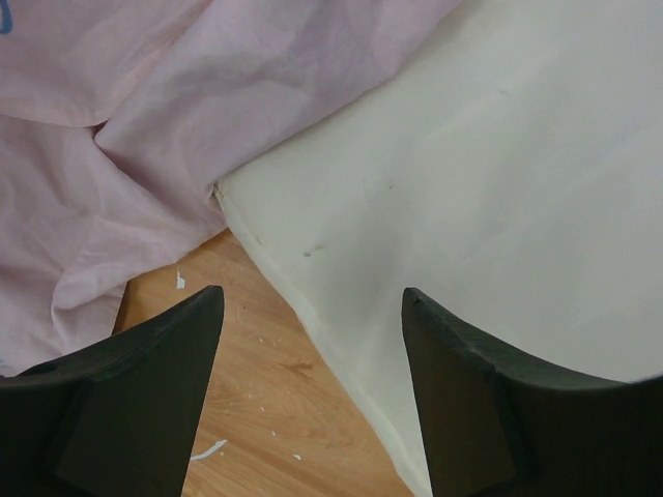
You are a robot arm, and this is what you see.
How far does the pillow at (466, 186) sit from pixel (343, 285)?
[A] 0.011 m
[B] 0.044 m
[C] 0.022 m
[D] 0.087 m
[D] 0.087 m
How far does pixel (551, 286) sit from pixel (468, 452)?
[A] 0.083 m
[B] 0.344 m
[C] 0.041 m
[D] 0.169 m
[D] 0.169 m
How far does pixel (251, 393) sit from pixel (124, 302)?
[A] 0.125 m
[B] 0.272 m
[A] 0.125 m
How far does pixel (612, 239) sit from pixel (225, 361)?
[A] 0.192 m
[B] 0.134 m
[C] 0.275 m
[C] 0.275 m
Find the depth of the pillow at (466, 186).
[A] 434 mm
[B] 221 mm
[B] 221 mm
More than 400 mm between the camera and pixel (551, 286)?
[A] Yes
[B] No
[B] No
